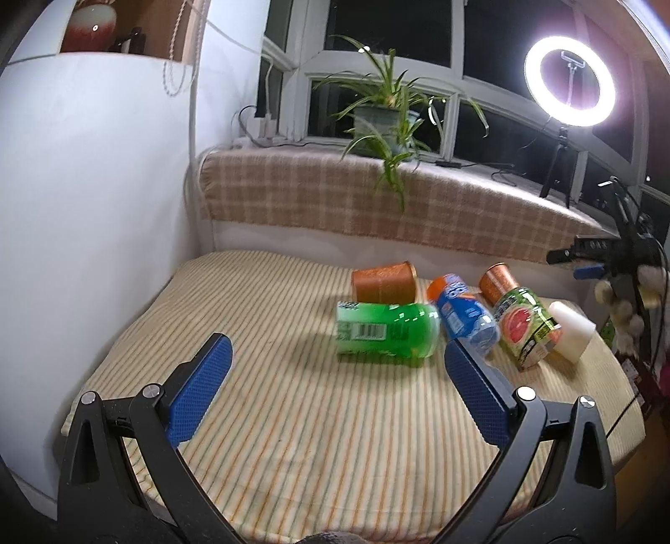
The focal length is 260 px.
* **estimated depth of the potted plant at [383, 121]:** 46.4 cm.
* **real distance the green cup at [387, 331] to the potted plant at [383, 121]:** 41.9 cm.
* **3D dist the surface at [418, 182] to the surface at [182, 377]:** 42.9 cm.
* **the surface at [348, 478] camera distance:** 16.7 cm.
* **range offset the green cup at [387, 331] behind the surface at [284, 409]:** 4.5 cm.
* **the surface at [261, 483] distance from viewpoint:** 15.4 cm.
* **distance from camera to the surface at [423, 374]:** 27.8 cm.
